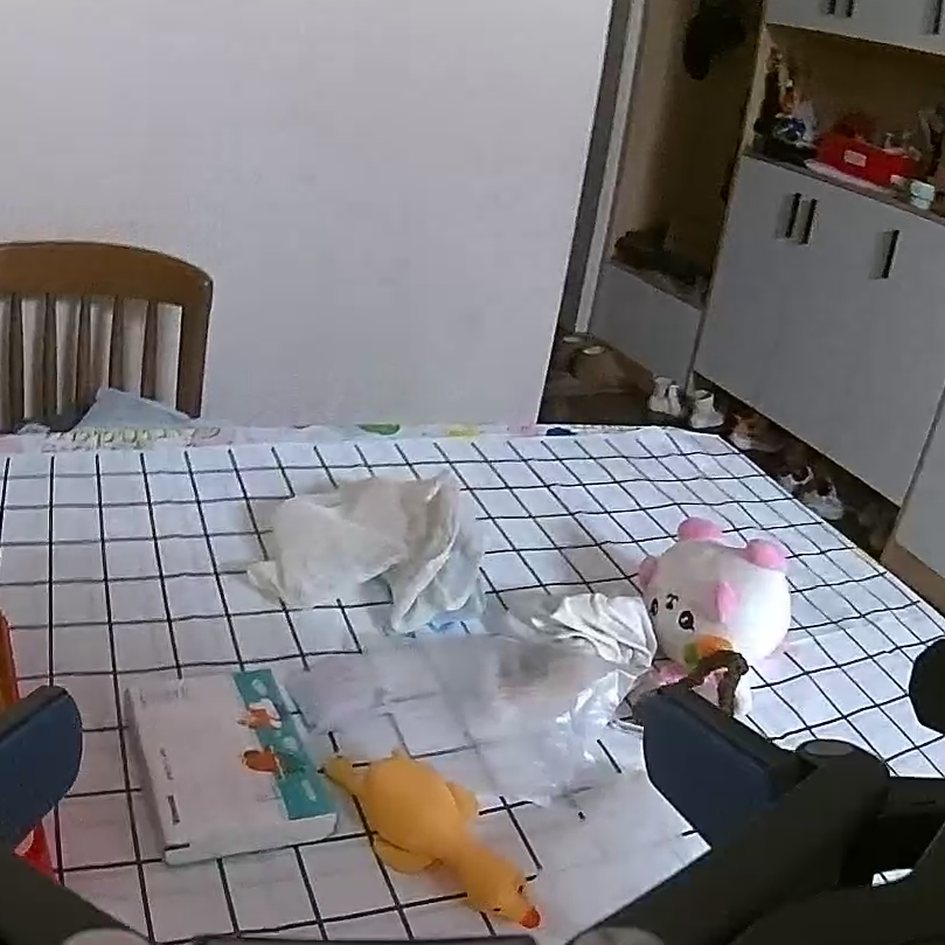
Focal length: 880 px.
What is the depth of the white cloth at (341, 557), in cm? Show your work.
Actual size ≈ 15.5 cm
Opposite edges: (258, 562), (483, 551)
Size in the image = √((483 - 258)² + (562 - 551)²) = 225 px
Distance from the camera = focal length · actual size / size in the image = 880 · 15.5 / 225 = 60.6 cm
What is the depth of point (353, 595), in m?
0.60
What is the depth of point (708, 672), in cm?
50.1
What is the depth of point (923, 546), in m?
2.08
